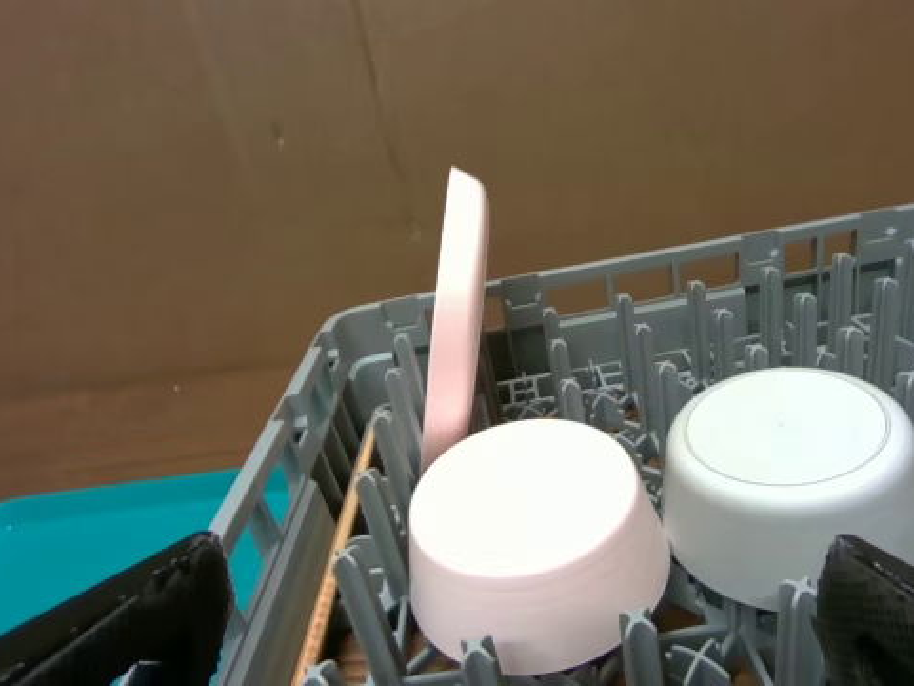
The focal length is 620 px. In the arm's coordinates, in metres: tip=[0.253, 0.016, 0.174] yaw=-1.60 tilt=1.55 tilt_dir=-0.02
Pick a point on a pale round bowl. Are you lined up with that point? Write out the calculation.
Pale round bowl: at (537, 542)
Going straight down, the gripper lands: below the image
Offset right in the image ≈ -0.011 m
Offset up in the image ≈ 0.105 m
Image right, in the arm's axes = (cos(yaw), sin(yaw)) = (cos(-1.60), sin(-1.60)) = (-0.029, -1.000)
Image up, in the arm's axes = (-sin(yaw), cos(yaw)) = (1.000, -0.029)
Move = offset right × image right + offset up × image up = -0.011 × (-0.029, -1.000) + 0.105 × (1.000, -0.029) = (0.105, 0.008) m
Goal = tip + move = (0.253, 0.016) + (0.105, 0.008) = (0.358, 0.024) m
Distance to move = √(0.105² + 0.008²) = 0.105 m
Lined up (within 0.02 m)? 0.105 ≥ 0.02, so no
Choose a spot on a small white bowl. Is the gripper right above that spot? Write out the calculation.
Small white bowl: at (796, 467)
Going straight down, the gripper lands: below the image
Offset right in the image ≈ 0.090 m
Offset up in the image ≈ 0.119 m
Image right, in the arm's axes = (cos(yaw), sin(yaw)) = (cos(-1.60), sin(-1.60)) = (-0.029, -1.000)
Image up, in the arm's axes = (-sin(yaw), cos(yaw)) = (1.000, -0.029)
Move = offset right × image right + offset up × image up = 0.090 × (-0.029, -1.000) + 0.119 × (1.000, -0.029) = (0.116, -0.093) m
Goal = tip + move = (0.253, 0.016) + (0.116, -0.093) = (0.369, -0.077) m
Distance to move = √(0.116² + (-0.093)²) = 0.149 m
Lined up (within 0.02 m)? 0.149 ≥ 0.02, so no
